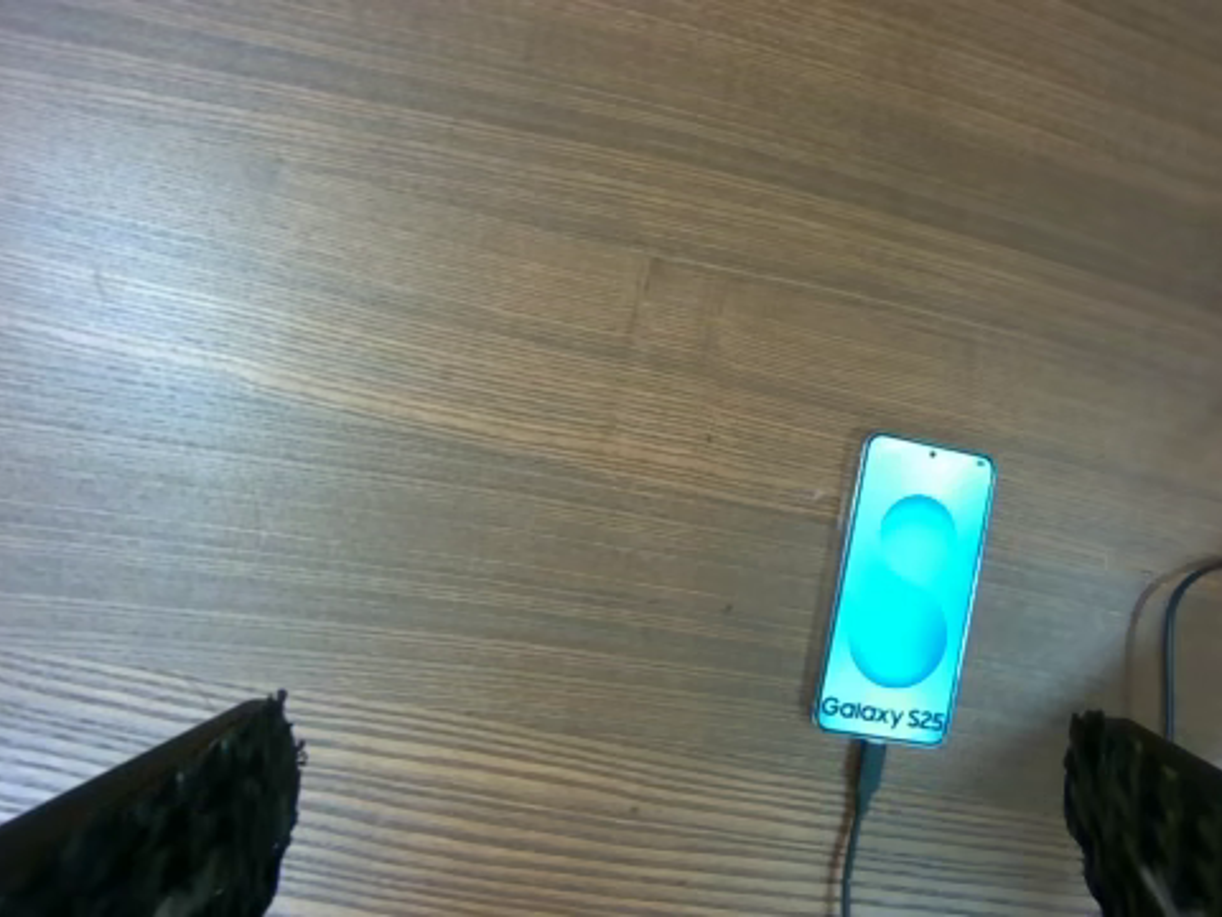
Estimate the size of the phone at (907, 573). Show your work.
True size ≈ 14.5 cm
Endpoints: (878, 740), (931, 444)
Size in pixels = √((931 - 878)² + (740 - 444)²) = 301 px
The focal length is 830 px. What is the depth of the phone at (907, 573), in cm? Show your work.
Depth = focal length · true size / size in pixels = 830 · 14.5 / 301 = 40.0 cm
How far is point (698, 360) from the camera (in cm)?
38.8
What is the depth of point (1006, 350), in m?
0.421
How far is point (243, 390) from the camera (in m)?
0.348
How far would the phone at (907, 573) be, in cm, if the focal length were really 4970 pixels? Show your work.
Depth = focal length · true size / size in pixels = 4970 · 14.5 / 301 = 239.4 cm
